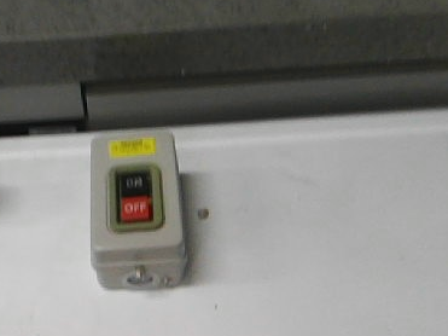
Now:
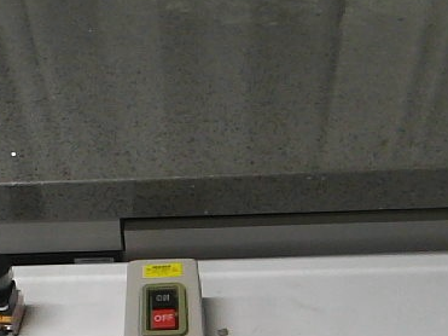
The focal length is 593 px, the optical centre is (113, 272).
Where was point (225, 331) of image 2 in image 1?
[205, 212]
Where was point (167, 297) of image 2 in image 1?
[139, 182]
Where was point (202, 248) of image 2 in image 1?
[178, 112]
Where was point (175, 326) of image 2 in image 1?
[149, 217]
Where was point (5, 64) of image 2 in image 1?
out of view
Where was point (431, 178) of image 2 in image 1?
out of view
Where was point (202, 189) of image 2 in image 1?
[178, 42]
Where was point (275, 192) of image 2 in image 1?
[266, 44]
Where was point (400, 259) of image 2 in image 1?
[400, 119]
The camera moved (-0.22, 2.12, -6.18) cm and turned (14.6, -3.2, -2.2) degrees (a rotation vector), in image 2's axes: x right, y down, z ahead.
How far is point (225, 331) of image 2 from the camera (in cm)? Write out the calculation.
In image 1: (205, 212)
Lens distortion: small
Corrected for the turn = (205, 212) rotated by (-14.6, 3.2, 2.2) degrees = (240, 369)
Disparity in y = 369 - 331 = 38 px
Pixels from centre = 369 - 272 = 97 px
Depth = (focal length × move down - pixels from centre × move ahead) / disparity = (593 × 2.12 - 97 × (-6.18)) / 38 = (1257.16 - (-599.46)) / 38 = 1856.62 / 38 = 48.9 cm
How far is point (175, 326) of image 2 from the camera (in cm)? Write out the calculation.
In image 1: (149, 217)
Lens distortion: small
Corrected for the turn = (149, 217) rotated by (-14.6, 3.2, 2.2) degrees = (182, 371)
Disparity in y = 371 - 326 = 45 px
Pixels from centre = 371 - 272 = 99 px
Depth = (focal length × move down - pixels from centre × move ahead) / disparity = (593 × 2.12 - 99 × (-6.18)) / 45 = (1257.16 - (-611.82)) / 45 = 1868.98 / 45 = 41.5 cm
